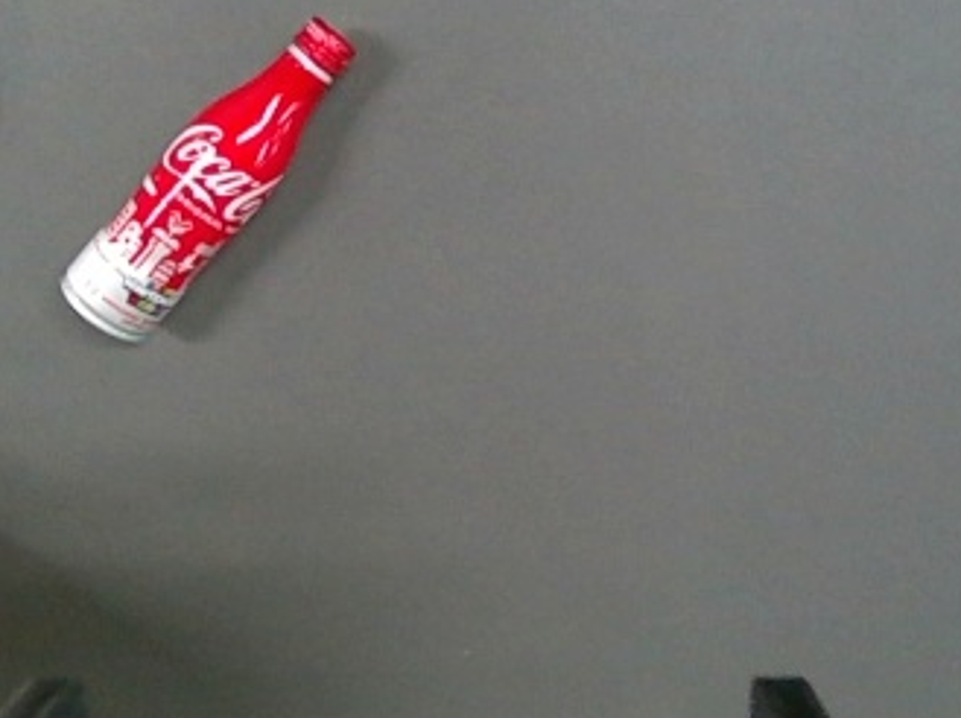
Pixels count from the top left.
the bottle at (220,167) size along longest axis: 18.6 cm.
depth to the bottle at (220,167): 53.8 cm.
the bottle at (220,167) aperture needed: 5.1 cm.
